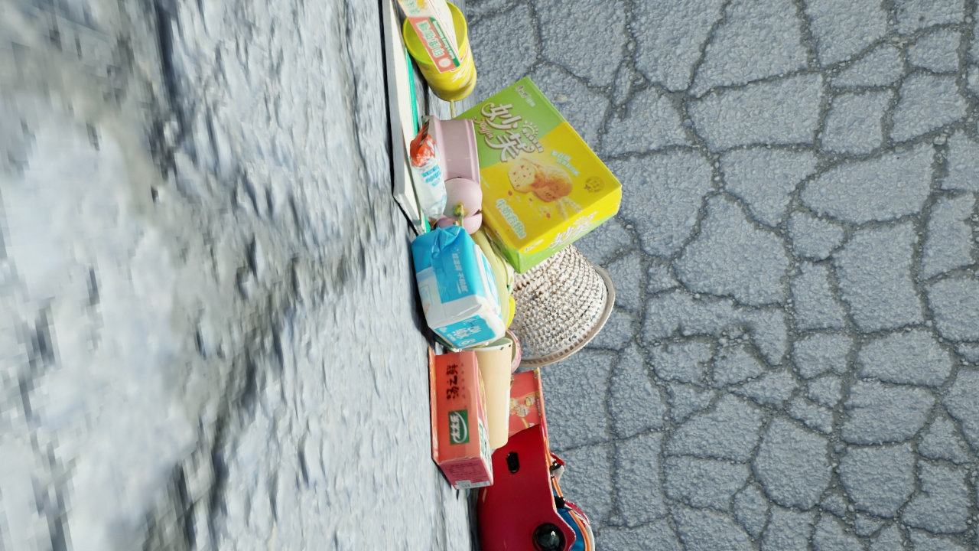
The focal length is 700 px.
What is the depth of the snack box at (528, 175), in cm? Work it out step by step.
Edge pixels: (485, 100), (575, 241)
Real span: about 21.1 cm
Apparent span = sqrt((575 - 485)^2 + (241 - 100)^2) = 167 px
Depth = focal length * real span / apparent span = 700 * 21.1 / 167 = 88.4 cm
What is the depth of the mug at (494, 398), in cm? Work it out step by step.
Edge pixels: (477, 346), (505, 444)
Real span: about 12.0 cm
Apparent span = sqrt((505 - 477)^2 + (444 - 346)^2) = 102 px
Depth = focal length * real span / apparent span = 700 * 12.0 / 102 = 82.4 cm
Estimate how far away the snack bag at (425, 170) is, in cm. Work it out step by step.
Edge pixels: (418, 131), (439, 219)
Real span: about 8.1 cm
Apparent span = sqrt((439 - 418)^2 + (219 - 131)^2) = 90 px
Depth = focal length * real span / apparent span = 700 * 8.1 / 90 = 63.0 cm
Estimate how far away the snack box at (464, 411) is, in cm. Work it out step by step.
Edge pixels: (454, 352), (463, 489)
Real span: about 13.9 cm
Apparent span = sqrt((463 - 454)^2 + (489 - 352)^2) = 137 px
Depth = focal length * real span / apparent span = 700 * 13.9 / 137 = 71.0 cm
